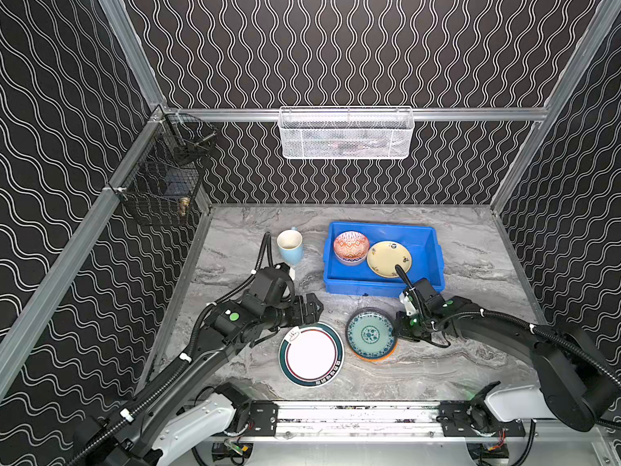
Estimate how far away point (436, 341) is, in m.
0.886
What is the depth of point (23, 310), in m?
0.523
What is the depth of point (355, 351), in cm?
85.4
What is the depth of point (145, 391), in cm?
43.3
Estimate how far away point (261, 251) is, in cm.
59.1
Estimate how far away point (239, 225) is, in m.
1.165
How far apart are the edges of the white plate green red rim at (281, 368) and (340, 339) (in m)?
0.179
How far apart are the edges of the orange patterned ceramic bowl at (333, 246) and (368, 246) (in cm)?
11.8
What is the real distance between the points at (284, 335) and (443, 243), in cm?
64.5
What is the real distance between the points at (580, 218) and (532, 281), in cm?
29.8
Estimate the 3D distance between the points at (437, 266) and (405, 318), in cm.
22.5
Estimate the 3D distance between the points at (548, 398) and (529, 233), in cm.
73.6
